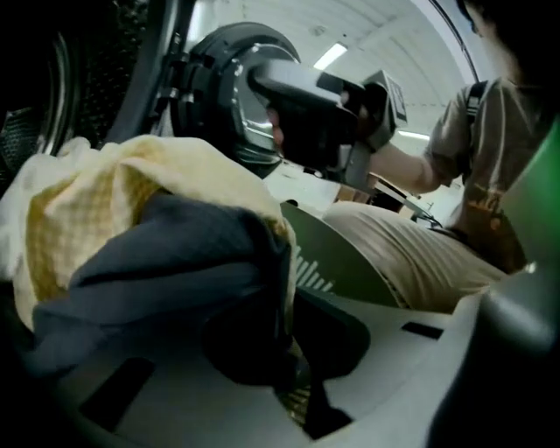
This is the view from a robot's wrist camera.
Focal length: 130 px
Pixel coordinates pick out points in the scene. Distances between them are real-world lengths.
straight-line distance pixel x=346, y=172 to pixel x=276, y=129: 8 cm
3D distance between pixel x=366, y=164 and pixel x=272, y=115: 11 cm
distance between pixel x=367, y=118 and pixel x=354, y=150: 4 cm
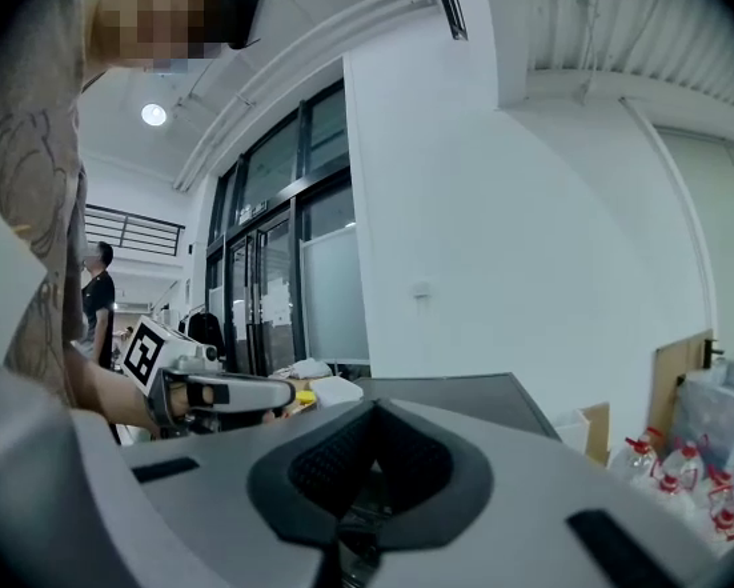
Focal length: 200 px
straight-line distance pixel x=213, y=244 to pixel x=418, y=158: 380 cm
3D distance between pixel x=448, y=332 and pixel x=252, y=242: 273 cm
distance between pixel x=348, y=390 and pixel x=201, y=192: 520 cm
